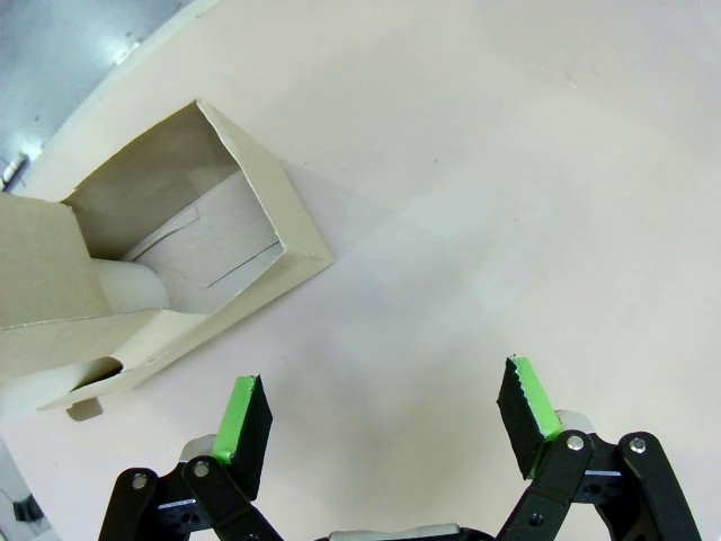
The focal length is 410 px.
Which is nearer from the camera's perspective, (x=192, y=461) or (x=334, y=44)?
(x=192, y=461)

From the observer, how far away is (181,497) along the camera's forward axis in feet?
0.279

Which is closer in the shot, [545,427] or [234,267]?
[545,427]

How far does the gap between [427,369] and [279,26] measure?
261 mm

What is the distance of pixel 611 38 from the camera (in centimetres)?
22.5

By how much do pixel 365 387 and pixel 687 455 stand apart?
9.57 inches

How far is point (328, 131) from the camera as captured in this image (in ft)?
0.822

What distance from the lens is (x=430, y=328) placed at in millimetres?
236

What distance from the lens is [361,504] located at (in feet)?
0.771

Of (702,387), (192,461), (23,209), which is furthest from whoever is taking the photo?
(702,387)

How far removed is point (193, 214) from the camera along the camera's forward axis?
26.1cm

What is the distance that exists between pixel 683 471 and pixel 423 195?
27.5 cm

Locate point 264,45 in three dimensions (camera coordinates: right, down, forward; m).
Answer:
(-0.070, -0.169, 0.261)

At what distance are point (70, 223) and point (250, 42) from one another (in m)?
0.186

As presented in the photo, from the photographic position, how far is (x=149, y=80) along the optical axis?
27.4 cm

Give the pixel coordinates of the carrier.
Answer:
(276, 225)

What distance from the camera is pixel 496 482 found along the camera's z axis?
224 mm

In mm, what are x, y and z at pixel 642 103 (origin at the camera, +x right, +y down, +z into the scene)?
(200, -122, 221)
